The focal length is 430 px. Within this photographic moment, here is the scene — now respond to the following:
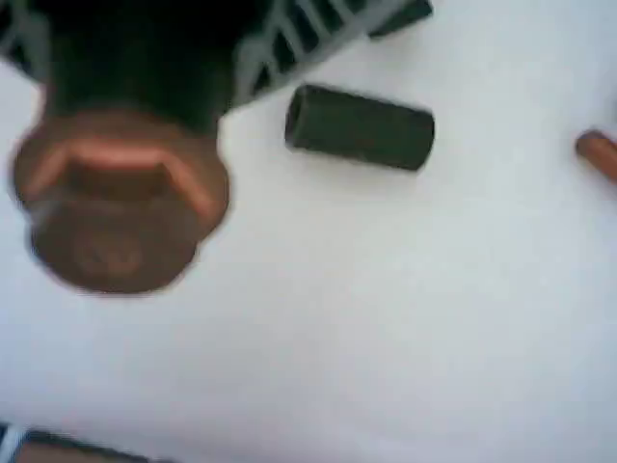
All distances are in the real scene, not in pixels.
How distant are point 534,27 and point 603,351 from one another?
188 mm

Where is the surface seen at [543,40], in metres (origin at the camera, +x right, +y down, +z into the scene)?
(0.132, -0.114, 0.258)

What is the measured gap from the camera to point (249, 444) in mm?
246

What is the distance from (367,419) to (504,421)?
0.236ft

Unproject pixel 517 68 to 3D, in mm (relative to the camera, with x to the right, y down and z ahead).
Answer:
(117, -97, 258)

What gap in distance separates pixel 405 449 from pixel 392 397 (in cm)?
2.7

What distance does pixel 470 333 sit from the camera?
240mm

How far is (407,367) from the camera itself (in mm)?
241

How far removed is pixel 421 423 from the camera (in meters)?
0.236

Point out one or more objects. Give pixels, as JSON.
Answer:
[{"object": "sleeve", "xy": [362, 128]}]

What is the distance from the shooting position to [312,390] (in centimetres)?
24.6

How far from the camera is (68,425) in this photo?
0.858 feet

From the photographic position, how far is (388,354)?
0.799 feet

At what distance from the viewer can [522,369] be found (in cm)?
23.4

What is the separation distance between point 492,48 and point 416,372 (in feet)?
0.633

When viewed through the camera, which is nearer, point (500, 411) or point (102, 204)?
point (102, 204)
